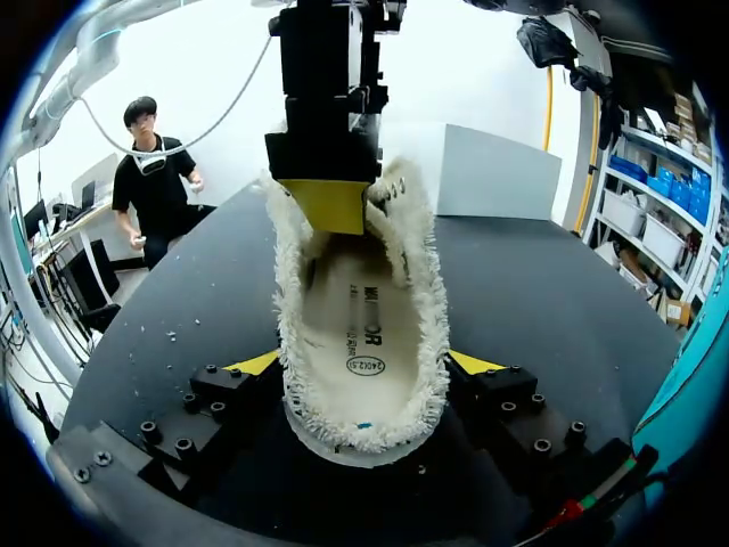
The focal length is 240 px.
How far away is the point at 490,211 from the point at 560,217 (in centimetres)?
194.8

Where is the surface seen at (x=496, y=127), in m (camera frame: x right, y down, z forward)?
(0.936, -1.030, 1.317)

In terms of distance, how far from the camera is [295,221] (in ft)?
0.36

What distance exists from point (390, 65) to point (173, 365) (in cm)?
168.3

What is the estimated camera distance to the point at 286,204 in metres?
0.11

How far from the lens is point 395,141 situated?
48.0cm

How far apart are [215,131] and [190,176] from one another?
35.5 centimetres

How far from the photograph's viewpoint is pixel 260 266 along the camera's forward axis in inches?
8.47

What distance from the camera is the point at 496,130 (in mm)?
1332

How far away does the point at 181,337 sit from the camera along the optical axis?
0.433ft

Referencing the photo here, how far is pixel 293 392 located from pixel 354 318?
6.0 centimetres

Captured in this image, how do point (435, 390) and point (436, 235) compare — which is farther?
point (436, 235)

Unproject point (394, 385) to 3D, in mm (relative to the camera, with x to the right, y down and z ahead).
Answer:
(12, 49, 93)

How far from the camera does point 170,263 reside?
0.21m

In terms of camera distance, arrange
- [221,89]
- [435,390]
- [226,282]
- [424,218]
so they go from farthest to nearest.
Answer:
1. [221,89]
2. [226,282]
3. [424,218]
4. [435,390]

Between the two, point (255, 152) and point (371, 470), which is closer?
point (371, 470)

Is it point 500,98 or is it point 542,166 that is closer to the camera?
point 542,166

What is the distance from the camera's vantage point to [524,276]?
0.21m

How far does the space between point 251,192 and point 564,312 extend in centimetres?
57.9

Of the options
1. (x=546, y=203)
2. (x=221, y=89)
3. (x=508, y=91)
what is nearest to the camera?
(x=546, y=203)

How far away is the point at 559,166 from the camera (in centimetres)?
32.7

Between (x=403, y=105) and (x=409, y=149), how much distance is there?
1188 millimetres

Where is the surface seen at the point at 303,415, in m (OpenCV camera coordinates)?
(-0.022, 0.051, 0.072)
